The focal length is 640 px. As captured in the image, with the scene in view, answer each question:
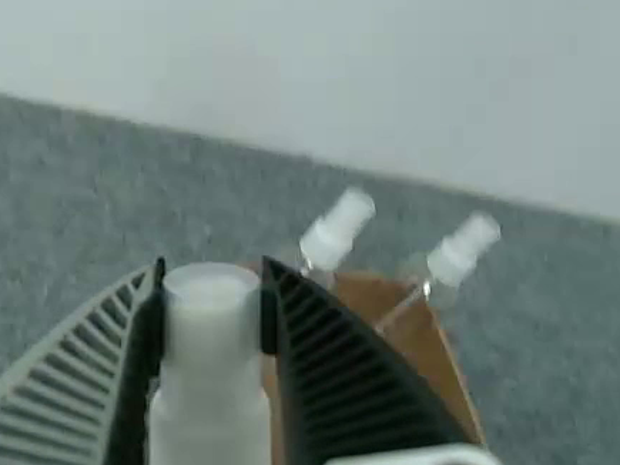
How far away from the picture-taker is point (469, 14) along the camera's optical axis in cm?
55.7

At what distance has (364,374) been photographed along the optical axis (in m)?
0.098

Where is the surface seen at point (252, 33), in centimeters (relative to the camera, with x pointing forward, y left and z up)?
(55.7, 5.0, 17.5)

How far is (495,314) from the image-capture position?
59.6cm

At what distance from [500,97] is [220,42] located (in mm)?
274

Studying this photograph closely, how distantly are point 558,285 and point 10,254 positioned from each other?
497 millimetres

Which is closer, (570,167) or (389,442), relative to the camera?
(389,442)

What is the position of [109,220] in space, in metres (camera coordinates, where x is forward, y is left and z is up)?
(0.476, 0.152, 0.009)

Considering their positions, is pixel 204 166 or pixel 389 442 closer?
pixel 389 442

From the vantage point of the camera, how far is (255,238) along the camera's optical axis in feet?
1.722

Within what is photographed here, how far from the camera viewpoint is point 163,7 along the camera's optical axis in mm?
525

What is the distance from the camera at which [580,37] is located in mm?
574

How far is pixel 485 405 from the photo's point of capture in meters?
0.522

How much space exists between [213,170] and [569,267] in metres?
0.371

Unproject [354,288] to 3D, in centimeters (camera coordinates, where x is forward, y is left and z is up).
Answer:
(47.0, -3.2, -4.0)

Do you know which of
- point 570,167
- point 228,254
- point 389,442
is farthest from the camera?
point 570,167

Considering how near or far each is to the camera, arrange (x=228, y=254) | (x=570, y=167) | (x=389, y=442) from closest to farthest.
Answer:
(x=389, y=442)
(x=228, y=254)
(x=570, y=167)

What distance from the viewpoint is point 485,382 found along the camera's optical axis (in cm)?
53.8

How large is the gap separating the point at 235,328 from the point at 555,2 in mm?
514

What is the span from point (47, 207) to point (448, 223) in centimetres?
38.4

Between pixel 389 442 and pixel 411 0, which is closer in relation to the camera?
pixel 389 442

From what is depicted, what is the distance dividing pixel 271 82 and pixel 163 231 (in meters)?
0.192

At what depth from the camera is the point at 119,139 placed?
53.5cm
